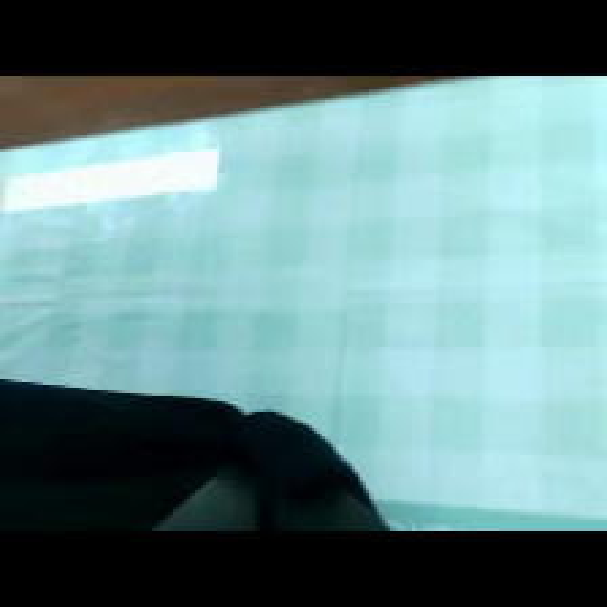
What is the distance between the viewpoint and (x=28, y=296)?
2.200ft

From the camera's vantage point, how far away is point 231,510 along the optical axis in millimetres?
140

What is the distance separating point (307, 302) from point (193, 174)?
19.5 cm

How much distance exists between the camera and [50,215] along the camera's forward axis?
0.693 m

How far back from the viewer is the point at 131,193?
65.7 cm

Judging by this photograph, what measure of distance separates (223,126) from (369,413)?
335mm

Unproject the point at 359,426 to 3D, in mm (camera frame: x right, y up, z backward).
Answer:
(76, -71, -493)

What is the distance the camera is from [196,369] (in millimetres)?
565

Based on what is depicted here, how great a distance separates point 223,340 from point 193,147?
0.711ft

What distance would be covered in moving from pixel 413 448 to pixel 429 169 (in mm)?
240

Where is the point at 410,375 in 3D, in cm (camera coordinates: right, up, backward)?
(11.6, -3.0, -49.0)

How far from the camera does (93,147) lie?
696 mm

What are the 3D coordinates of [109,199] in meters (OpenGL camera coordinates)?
(-0.165, 0.148, -0.666)

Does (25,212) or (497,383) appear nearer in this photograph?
(497,383)

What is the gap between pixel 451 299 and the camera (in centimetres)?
49.6

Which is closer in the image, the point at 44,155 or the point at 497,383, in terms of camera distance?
the point at 497,383

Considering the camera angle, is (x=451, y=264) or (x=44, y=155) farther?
(x=44, y=155)

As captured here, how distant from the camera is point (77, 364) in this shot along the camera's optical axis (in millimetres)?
618

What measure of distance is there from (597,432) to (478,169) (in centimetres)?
23.0

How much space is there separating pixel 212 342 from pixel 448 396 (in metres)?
0.213

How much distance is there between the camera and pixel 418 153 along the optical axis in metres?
0.545
